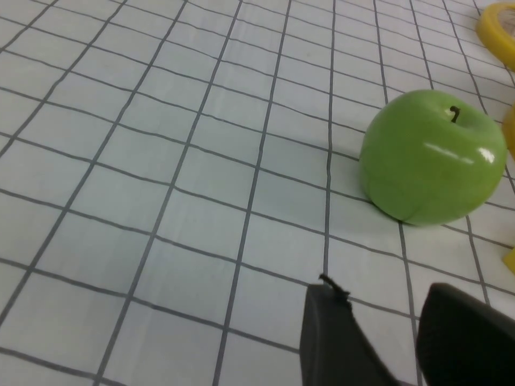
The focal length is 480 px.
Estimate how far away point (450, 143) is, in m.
0.264
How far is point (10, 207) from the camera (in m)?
0.252
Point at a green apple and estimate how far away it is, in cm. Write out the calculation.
Location: (433, 153)
Edge pixels: (397, 218), (463, 102)
Size in pixels = √((463 - 397)² + (218 - 102)²) = 133 px
Physical size ≈ 7.7 cm
Depth = focal length · physical size / size in pixels = 480 · 7.7 / 133 = 27.8 cm
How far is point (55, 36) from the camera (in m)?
0.368
